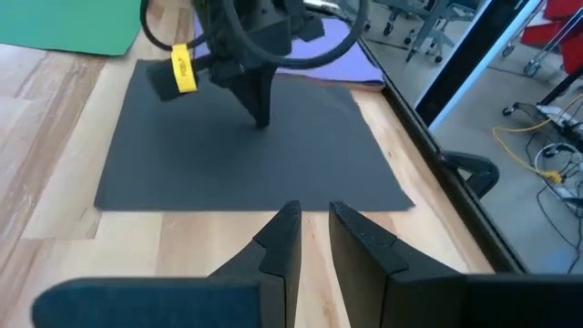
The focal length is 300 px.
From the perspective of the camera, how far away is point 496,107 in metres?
2.642

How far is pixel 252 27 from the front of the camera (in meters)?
0.261

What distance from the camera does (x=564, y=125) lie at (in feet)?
7.500

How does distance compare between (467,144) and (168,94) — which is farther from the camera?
(467,144)

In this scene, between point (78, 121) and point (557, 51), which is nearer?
point (78, 121)

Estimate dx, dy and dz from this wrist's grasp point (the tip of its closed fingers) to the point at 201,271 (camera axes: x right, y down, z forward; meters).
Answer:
(-0.076, 0.059, 0.111)

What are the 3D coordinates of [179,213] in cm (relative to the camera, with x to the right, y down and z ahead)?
(-9.2, 4.0, 24.6)

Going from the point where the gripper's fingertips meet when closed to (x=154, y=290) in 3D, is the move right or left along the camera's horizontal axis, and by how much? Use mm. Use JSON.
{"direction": "left", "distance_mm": 27}

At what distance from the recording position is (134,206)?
0.786ft

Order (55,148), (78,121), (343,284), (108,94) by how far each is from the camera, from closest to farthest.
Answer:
(343,284) < (55,148) < (78,121) < (108,94)

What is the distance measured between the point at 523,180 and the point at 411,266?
7.952 feet

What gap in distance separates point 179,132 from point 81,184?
0.332ft

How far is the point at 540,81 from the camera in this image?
350.0 cm

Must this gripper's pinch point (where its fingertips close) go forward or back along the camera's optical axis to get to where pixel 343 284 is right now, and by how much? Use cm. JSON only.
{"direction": "back", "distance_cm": 1.9}

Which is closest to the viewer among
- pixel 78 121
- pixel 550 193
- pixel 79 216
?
pixel 79 216

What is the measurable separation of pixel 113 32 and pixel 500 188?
2124 mm

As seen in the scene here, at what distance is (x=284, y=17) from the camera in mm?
262

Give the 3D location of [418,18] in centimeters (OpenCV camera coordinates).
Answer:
(150.7, -173.4, 346.5)

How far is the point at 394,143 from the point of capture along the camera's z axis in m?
0.402

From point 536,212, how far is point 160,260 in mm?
2212

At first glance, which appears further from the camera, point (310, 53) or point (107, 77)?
point (310, 53)

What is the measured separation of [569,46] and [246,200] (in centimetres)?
438.2

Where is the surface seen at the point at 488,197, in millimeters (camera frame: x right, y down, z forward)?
(1170, 184, 1737)

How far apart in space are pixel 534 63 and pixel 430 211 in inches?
168.15

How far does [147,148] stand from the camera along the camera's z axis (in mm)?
283

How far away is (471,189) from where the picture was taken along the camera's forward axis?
0.378 meters

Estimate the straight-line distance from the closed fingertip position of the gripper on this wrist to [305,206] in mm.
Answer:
179
